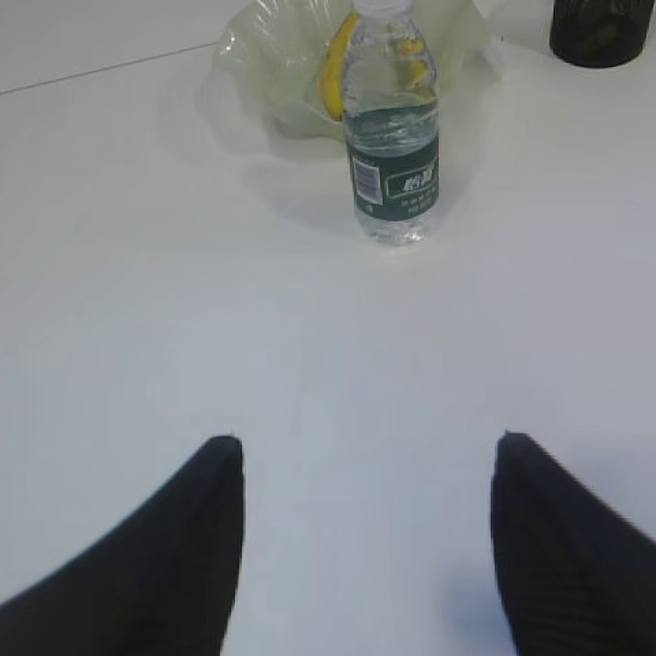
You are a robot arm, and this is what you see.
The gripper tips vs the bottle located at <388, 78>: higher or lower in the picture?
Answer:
Lower.
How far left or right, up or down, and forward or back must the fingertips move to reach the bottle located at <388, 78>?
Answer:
Right: 14mm; up: 57mm; forward: 296mm.
